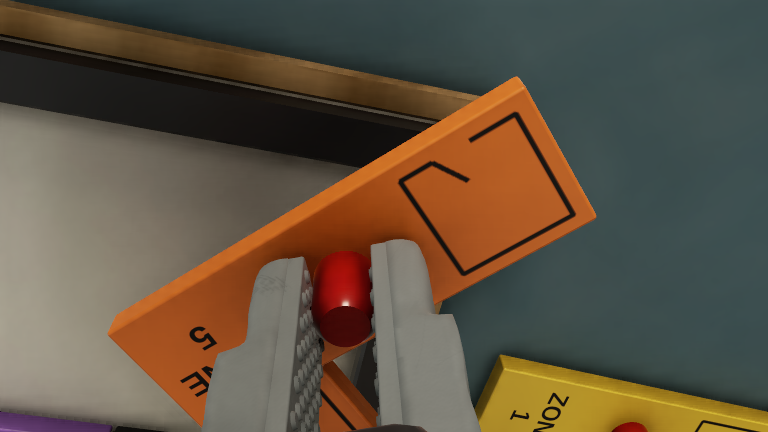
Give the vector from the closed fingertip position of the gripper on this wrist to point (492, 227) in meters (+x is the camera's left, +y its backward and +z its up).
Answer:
(-0.032, 0.002, 0.013)

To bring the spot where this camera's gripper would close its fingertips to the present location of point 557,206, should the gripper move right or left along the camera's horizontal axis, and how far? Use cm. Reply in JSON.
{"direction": "right", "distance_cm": 4.5}

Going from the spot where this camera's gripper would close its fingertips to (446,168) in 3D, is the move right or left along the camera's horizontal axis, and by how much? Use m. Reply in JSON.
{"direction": "right", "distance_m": 0.021}

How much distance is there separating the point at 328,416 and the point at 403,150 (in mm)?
71

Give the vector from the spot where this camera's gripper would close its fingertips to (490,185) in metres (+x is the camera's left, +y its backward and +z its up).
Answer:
(-0.030, 0.007, 0.022)

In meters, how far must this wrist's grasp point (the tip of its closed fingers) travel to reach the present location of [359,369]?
0.07

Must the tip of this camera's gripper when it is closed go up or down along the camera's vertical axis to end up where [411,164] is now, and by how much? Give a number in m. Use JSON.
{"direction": "up", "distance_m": 0.026}

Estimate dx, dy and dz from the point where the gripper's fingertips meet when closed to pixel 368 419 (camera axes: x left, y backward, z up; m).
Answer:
(-0.004, -0.023, -0.035)

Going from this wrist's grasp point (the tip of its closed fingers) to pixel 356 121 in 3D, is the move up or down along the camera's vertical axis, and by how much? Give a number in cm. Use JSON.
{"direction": "up", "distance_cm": 4.0}

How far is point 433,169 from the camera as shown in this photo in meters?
0.15

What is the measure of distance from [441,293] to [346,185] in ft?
0.11

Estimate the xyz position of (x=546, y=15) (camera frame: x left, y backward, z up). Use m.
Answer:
(-0.043, -0.192, 0.053)

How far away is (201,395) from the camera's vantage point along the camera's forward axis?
0.17m

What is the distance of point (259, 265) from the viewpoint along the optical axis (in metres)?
0.16

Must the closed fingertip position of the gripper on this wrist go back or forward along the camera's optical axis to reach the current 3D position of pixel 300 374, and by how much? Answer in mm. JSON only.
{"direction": "back", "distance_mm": 33}

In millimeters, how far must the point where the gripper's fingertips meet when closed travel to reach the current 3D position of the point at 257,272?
20

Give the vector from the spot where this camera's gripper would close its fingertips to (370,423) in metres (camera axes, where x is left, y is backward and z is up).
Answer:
(-0.005, -0.023, -0.036)

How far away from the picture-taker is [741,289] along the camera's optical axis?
23.7cm

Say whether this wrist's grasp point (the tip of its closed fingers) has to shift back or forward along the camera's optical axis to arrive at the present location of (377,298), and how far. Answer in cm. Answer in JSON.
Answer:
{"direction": "back", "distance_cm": 2.4}

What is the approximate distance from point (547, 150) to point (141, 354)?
0.335ft
